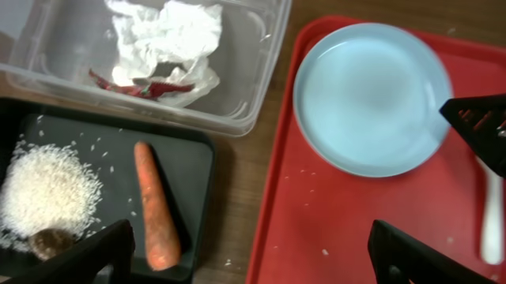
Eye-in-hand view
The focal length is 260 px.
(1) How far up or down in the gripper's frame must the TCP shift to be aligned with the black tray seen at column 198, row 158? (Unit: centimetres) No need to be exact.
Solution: 8 centimetres down
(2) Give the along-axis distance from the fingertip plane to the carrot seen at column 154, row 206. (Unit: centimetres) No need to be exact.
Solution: about 15 centimetres
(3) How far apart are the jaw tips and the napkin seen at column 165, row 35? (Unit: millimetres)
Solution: about 282 millimetres
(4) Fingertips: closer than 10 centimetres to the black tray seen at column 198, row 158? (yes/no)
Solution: no
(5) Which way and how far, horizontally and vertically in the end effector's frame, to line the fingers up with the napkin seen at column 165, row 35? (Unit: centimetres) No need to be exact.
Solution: 10 centimetres to the left, then 5 centimetres up
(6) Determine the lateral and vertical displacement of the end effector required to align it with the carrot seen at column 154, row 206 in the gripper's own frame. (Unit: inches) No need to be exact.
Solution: 4 inches to the left, then 5 inches down
